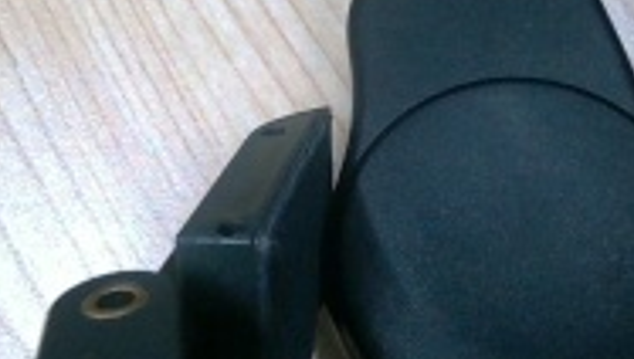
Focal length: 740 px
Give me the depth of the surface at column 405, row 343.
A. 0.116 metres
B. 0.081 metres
B

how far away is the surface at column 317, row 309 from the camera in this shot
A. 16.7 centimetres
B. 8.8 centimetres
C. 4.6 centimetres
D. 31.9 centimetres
B

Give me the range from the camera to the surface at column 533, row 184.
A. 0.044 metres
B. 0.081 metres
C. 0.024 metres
B

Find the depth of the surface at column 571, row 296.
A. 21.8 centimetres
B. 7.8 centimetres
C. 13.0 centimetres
B

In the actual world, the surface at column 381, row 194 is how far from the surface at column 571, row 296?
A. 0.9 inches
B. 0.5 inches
A

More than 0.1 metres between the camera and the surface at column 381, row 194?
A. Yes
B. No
B

